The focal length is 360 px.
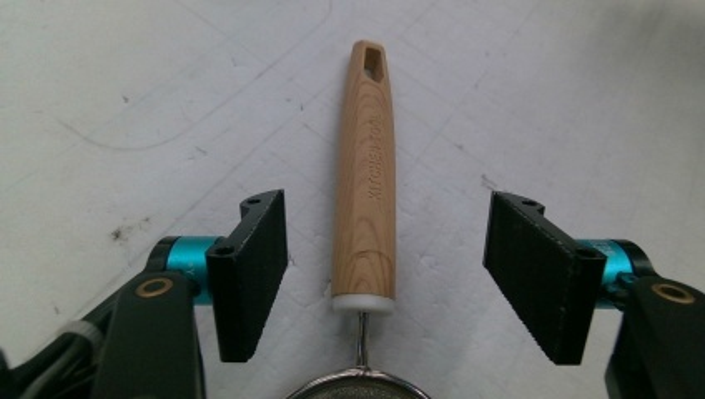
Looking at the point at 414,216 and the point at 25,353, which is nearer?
the point at 25,353

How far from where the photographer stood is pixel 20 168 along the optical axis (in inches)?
5.01

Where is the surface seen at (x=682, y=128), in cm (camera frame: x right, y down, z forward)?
(18.6, -4.0, 20.2)

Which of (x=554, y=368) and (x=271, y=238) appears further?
(x=554, y=368)

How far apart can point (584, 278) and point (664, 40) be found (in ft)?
0.868

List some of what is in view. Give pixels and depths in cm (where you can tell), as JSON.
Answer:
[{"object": "small metal strainer", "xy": [358, 388]}, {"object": "wooden handle", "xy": [366, 182], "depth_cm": 12.8}]

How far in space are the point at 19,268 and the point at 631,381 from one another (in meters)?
0.163

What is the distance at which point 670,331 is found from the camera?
0.182 feet

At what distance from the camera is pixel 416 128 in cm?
16.7

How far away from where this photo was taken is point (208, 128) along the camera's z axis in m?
0.148

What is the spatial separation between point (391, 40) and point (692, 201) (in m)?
0.173

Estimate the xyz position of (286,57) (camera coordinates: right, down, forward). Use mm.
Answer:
(-31, -68, 171)

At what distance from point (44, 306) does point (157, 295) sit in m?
0.079

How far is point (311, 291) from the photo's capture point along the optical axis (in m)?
0.128

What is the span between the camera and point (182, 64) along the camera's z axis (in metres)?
0.159

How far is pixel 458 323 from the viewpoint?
5.21 inches

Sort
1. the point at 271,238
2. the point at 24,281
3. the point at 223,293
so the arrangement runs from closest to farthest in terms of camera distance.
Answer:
the point at 223,293 → the point at 271,238 → the point at 24,281

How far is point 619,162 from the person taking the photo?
0.182m
